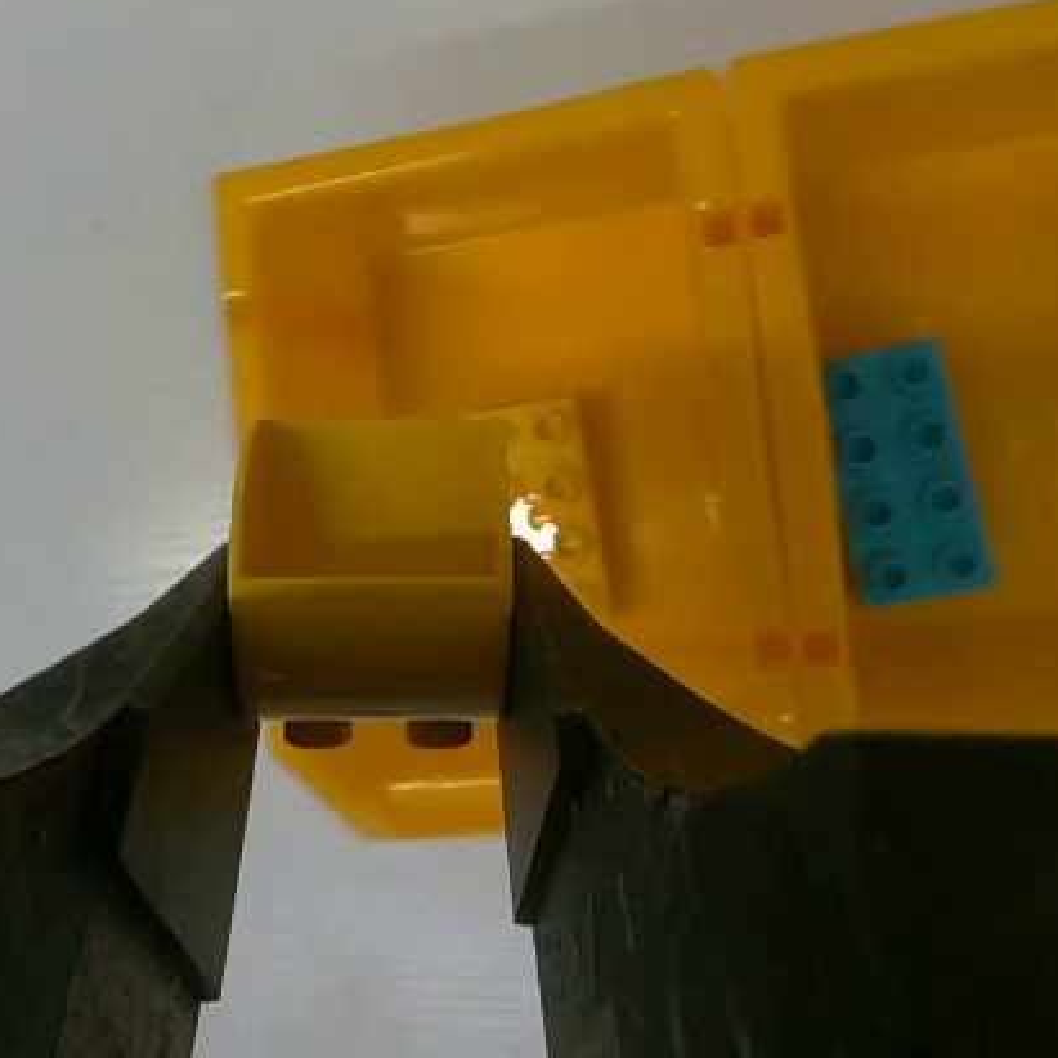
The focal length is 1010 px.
(1) After a horizontal flip (left swapped with right), which half of the image would the blue brick seen at [904, 469] be in, right or left?
[A] left [B] right
Solution: [A]
(2) Which way does the yellow lego seen at [371, 554] slide in the picture if it's pulled toward the blue brick seen at [904, 469], right or left?
[A] left [B] right
Solution: [B]
(3) To stop the yellow brick seen at [567, 500] from being pushed sideways into the yellow lego seen at [371, 554], which side of the yellow brick seen at [567, 500] should a stopper go on, left or right, as the camera sees it?
[A] left [B] right
Solution: [A]
